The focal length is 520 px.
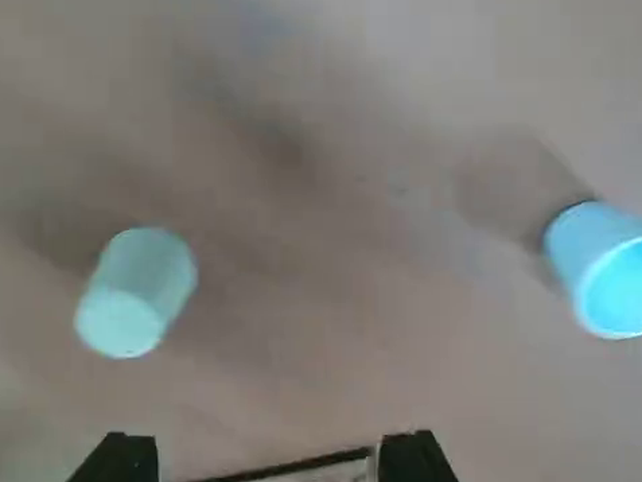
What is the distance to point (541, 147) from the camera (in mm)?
384

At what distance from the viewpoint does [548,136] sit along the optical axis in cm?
38.1

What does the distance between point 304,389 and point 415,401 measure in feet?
0.342

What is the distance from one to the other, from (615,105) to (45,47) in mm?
389

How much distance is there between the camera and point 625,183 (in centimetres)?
39.7

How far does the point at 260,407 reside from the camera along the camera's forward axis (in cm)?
47.9

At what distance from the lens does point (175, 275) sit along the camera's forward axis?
38.5cm

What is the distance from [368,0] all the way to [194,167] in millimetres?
162

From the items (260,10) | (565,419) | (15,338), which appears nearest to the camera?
(260,10)

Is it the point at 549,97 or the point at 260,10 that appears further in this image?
the point at 549,97

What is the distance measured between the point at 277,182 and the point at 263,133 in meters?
0.037

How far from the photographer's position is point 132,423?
483mm

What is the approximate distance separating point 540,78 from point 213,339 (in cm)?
32.2

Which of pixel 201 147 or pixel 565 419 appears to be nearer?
pixel 201 147

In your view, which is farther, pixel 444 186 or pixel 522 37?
pixel 444 186

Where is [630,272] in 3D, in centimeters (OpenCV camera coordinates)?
(23.3, 2.4, 39.5)

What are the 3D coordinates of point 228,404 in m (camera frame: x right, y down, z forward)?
(-0.087, 0.154, 0.477)

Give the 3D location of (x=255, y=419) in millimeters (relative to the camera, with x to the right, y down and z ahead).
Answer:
(-63, 171, 484)

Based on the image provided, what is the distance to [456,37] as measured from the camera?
13.86 inches

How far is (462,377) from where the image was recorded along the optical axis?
46.9cm

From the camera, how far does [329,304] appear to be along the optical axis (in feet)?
1.422

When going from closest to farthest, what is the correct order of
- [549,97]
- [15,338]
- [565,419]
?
1. [549,97]
2. [15,338]
3. [565,419]

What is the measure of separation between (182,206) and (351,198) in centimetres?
12.8
